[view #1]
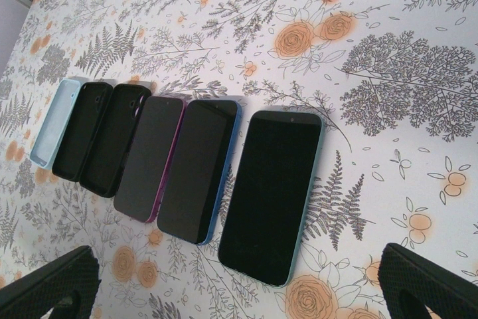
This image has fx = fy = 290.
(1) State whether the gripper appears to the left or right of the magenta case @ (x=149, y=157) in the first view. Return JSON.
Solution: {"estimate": "right"}
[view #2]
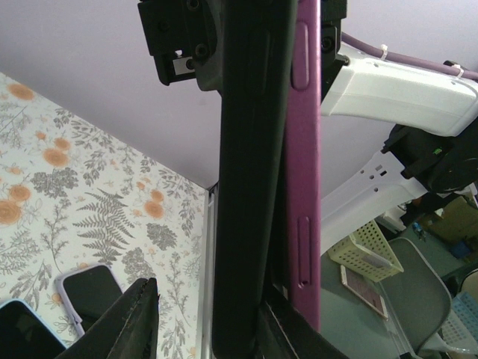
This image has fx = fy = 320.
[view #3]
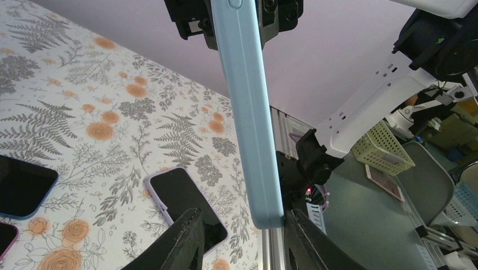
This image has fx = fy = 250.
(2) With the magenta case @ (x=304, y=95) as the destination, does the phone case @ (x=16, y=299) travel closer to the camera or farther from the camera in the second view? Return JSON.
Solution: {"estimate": "closer"}
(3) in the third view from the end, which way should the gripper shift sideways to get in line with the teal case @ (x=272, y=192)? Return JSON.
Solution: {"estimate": "right"}
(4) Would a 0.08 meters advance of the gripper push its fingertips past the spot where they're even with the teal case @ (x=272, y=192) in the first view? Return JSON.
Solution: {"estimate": false}
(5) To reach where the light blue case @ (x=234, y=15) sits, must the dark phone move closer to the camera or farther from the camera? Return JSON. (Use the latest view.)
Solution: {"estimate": "closer"}
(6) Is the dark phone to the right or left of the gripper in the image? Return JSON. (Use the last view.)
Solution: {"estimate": "left"}
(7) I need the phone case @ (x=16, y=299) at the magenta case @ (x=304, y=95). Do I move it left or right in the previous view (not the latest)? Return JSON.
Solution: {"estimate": "right"}
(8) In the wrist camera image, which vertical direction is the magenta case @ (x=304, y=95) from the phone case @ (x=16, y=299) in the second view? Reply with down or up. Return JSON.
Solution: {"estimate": "up"}
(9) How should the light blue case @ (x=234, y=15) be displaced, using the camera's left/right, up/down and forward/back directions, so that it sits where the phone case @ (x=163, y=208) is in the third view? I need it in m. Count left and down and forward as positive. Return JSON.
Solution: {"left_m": 0.11, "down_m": 0.15, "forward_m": 0.30}
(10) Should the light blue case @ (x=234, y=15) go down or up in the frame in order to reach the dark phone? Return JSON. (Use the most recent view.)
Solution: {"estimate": "down"}
